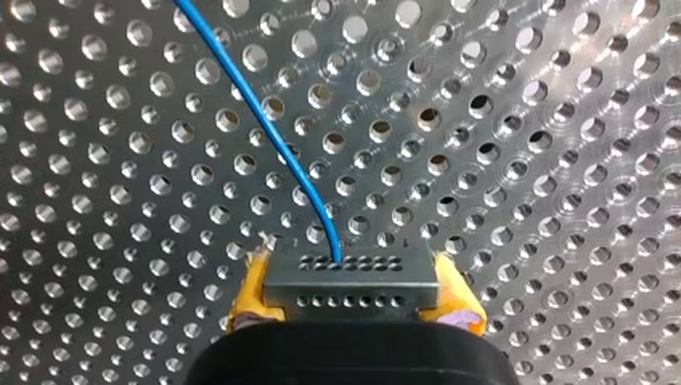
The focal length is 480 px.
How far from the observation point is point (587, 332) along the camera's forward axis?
23.7cm

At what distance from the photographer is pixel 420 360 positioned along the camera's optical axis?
0.258ft

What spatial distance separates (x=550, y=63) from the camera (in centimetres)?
18.2

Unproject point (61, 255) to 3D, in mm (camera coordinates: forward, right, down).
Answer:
(237, -137, 24)

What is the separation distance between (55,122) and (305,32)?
0.114 meters

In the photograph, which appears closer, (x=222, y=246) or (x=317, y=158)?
(x=317, y=158)

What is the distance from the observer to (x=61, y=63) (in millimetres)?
195

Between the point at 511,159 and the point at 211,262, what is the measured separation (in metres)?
0.145

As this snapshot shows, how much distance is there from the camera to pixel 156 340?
0.852ft

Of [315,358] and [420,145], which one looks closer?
[315,358]

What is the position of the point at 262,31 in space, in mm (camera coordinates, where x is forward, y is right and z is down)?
(183, -30, -66)

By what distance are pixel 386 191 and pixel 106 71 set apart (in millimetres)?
124

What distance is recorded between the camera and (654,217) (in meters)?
0.208

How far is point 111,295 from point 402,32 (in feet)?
0.627

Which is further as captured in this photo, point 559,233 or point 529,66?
point 559,233

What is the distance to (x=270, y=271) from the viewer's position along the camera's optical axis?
11.7 cm

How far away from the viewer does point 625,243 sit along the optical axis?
0.702ft
